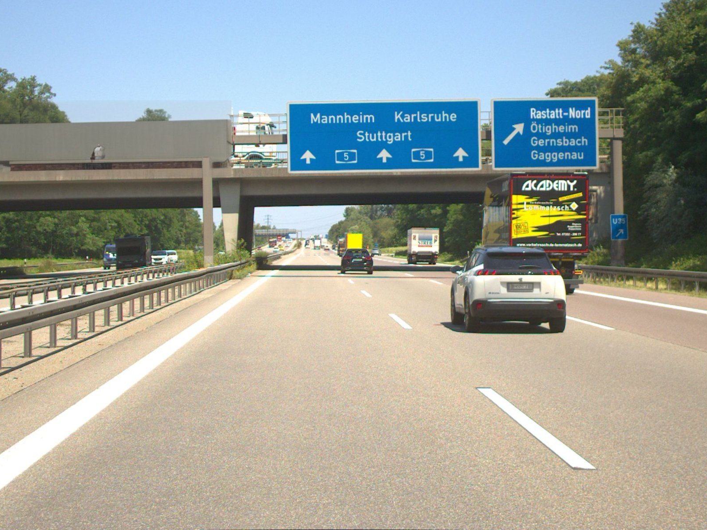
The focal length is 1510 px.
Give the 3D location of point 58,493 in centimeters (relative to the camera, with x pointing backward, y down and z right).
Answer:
(-925, 139, -181)

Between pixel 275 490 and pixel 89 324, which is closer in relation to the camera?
pixel 275 490

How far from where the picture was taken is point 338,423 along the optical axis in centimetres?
1297

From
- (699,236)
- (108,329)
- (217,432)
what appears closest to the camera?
(217,432)

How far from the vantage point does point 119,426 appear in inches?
498

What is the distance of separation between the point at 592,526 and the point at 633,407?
6.23 meters

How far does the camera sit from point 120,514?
8462mm

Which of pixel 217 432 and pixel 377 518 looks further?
pixel 217 432

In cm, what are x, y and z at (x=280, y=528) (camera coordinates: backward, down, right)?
(-820, 142, -39)

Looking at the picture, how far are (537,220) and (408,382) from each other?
104 feet

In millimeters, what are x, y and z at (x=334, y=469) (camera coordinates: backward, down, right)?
(-10298, 1381, -132)

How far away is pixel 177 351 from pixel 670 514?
1331 centimetres

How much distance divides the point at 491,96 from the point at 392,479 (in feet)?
216

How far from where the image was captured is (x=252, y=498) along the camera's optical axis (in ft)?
29.8

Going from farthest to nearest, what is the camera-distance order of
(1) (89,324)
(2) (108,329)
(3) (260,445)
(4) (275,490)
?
(2) (108,329), (1) (89,324), (3) (260,445), (4) (275,490)

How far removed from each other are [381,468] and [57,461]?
2.27m

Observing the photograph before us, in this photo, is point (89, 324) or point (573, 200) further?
point (573, 200)

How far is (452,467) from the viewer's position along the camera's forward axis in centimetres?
1052

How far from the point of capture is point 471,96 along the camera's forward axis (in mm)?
74681

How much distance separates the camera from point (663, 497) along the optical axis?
9.30m

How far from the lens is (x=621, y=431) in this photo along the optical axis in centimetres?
1272

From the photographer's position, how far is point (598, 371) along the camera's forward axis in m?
18.6

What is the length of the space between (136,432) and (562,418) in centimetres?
386
